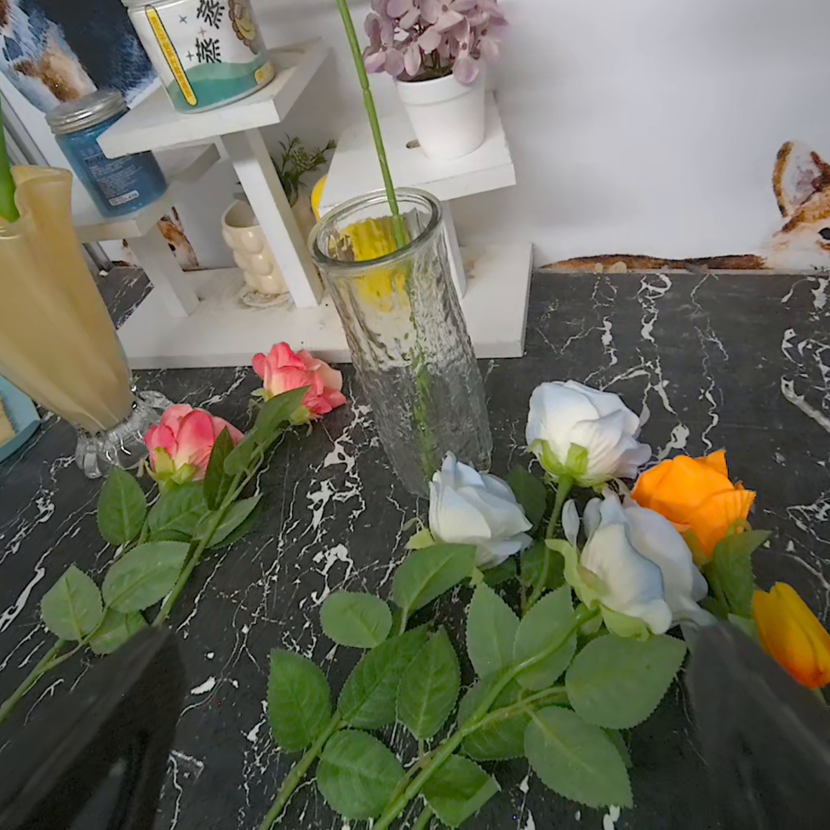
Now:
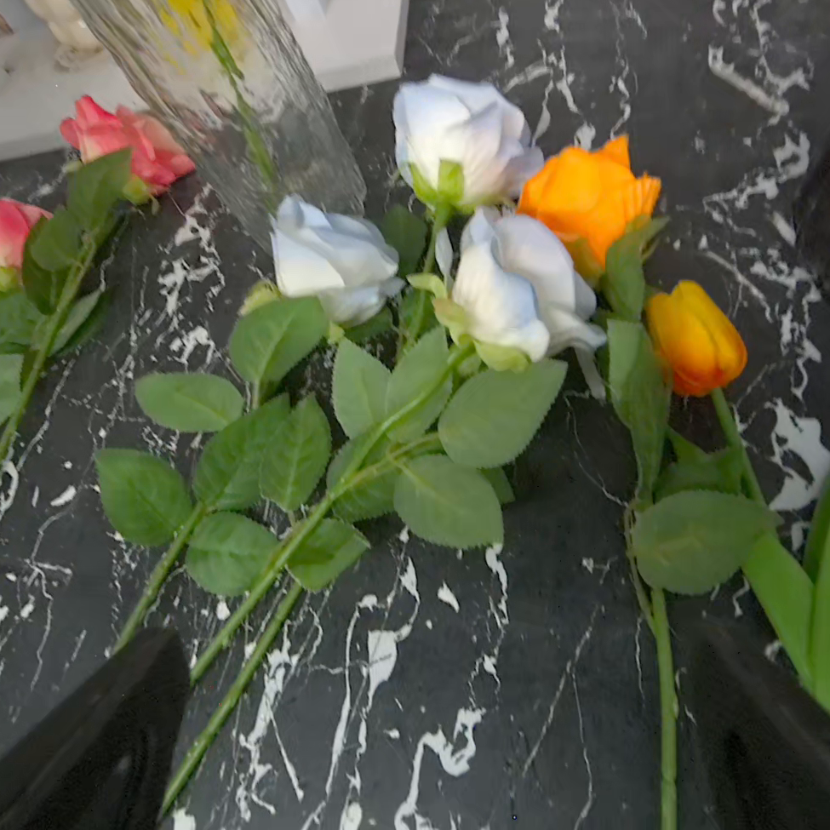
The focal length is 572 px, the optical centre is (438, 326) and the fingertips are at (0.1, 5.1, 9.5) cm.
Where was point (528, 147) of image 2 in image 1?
[640, 443]
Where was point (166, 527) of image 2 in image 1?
[306, 735]
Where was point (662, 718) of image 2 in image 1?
out of view
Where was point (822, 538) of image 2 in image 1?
out of view
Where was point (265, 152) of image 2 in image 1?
[429, 415]
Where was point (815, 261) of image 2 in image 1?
out of view
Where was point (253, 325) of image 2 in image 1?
[417, 561]
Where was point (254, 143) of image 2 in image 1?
[424, 408]
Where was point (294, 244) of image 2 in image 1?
[457, 497]
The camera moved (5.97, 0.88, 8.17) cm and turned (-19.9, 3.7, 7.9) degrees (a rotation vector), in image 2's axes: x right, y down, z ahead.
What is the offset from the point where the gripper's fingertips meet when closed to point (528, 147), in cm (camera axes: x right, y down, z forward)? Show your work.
In image 1: (640, 443)
Lens distortion: small
Corrected for the turn = (640, 443) rotated by (19.9, -3.7, -7.9) degrees = (599, 217)
Parallax in x = 599 - 528 = 71 px
Pixels from centre = 599 - 438 = 161 px
Depth = (focal length · move right - pixels from centre · move ahead) / parallax = (572 · 5.97 - 161 · 8.17) / 71 = (3414.84 - 1315.37) / 71 = 2099.47 / 71 = 29.6 cm
Right of the camera ≈ 4.6 cm
Down from the camera ≈ -8.7 cm
Offset = (right, down, depth) - fingertips = (4.6, -8.7, 29.6) - (0.1, 5.1, 9.5) = (4.5, -13.8, 20.1) cm
Between the fingers? no
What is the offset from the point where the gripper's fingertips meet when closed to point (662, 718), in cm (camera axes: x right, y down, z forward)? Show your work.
In image 1: out of view, so can't triangulate
Depth ≈ 20.4 cm
Right of the camera ≈ 8.0 cm
Down from the camera ≈ 13.0 cm
Offset = (right, down, depth) - fingertips = (8.0, 13.0, 20.4) - (0.1, 5.1, 9.5) = (7.9, 7.9, 10.9) cm
Between the fingers? no
